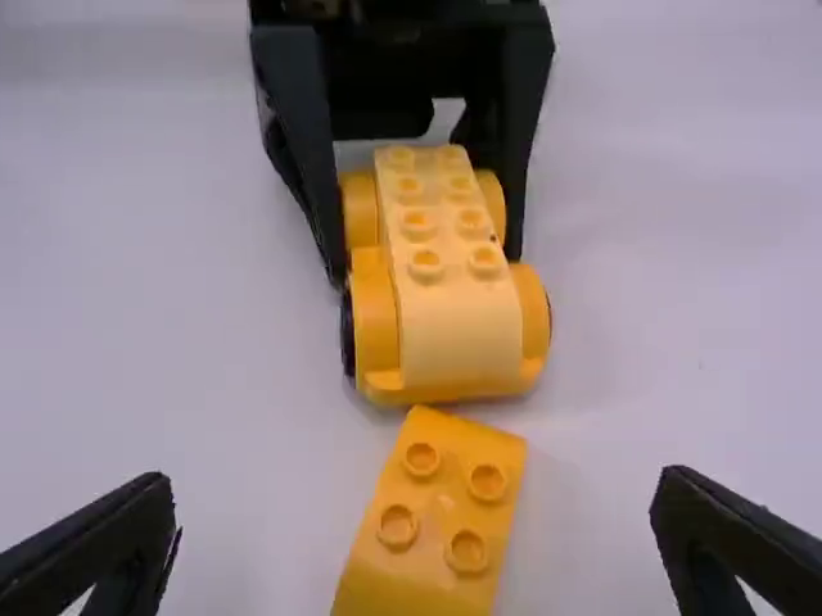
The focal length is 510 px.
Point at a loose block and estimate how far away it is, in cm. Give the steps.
Position in the image: (432, 515)
Opposite edges: (368, 509), (507, 539)
Apparent size = √((507 - 368)² + (539 - 509)²) = 142 px
True size ≈ 3.3 cm
Depth = focal length × true size / apparent size = 510 × 3.3 / 142 = 11.9 cm
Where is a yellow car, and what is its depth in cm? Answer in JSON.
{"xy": [457, 358], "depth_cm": 13.7}
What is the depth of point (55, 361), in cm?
16.7
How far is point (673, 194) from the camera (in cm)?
23.2
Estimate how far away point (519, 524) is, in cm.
13.5
